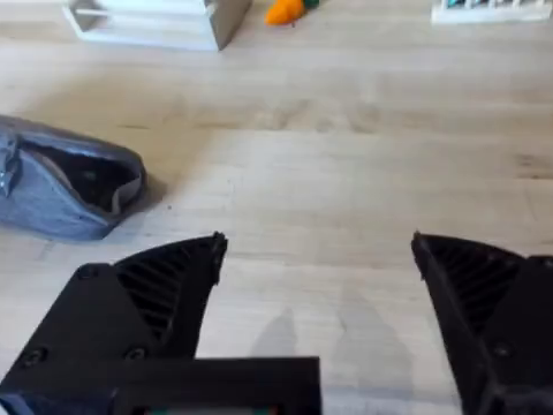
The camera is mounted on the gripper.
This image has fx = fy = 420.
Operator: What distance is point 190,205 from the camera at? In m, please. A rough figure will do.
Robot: 0.37 meters
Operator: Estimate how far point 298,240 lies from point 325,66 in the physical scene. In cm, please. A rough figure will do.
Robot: 21 centimeters
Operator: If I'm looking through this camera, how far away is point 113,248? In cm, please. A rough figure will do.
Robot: 35 centimeters
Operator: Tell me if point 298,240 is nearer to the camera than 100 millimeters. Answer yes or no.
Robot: no
